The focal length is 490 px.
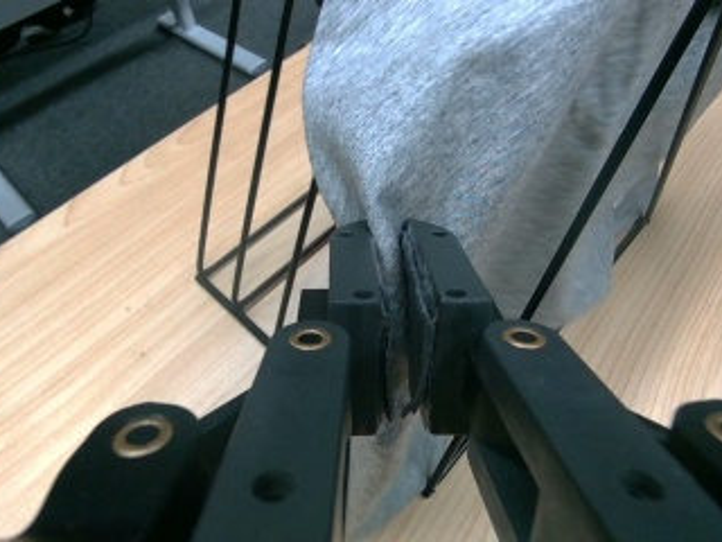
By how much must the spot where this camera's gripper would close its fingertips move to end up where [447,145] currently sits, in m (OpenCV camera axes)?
(0.015, -0.035, 0.019)

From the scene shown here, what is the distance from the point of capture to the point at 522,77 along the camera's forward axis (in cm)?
13.3

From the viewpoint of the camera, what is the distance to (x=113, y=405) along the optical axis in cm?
23.3

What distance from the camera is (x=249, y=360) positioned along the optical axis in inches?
9.61

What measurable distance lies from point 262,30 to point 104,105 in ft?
1.76

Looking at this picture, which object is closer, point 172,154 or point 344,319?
point 344,319

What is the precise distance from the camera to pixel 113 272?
280mm

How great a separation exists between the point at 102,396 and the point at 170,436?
21.5 centimetres

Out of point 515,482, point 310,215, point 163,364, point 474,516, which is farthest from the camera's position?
point 310,215

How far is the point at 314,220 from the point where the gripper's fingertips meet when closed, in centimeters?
18.8

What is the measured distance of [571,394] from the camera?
0.05m

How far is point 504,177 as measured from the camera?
13.6 centimetres

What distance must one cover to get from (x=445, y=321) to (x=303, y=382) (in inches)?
0.87

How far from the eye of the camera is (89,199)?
313mm

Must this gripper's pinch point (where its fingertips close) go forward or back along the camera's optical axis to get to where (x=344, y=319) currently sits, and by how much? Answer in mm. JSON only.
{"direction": "back", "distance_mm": 40}

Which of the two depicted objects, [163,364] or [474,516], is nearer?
[474,516]

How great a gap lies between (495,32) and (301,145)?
22.0cm

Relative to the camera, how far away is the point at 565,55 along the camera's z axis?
0.439ft

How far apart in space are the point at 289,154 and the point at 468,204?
217mm

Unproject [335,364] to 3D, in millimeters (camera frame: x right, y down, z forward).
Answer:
(-3, 12, 63)

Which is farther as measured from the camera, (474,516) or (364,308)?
(474,516)

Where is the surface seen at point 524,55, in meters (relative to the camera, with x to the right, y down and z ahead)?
(0.044, -0.058, 0.132)

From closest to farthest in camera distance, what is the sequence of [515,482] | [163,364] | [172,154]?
[515,482], [163,364], [172,154]

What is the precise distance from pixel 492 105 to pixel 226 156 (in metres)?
0.23

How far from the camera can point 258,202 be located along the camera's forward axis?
305mm

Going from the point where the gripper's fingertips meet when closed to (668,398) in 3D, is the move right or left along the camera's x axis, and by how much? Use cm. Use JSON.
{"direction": "right", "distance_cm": 13.1}

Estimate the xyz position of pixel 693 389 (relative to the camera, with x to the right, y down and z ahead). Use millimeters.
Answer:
(152, 54, 224)
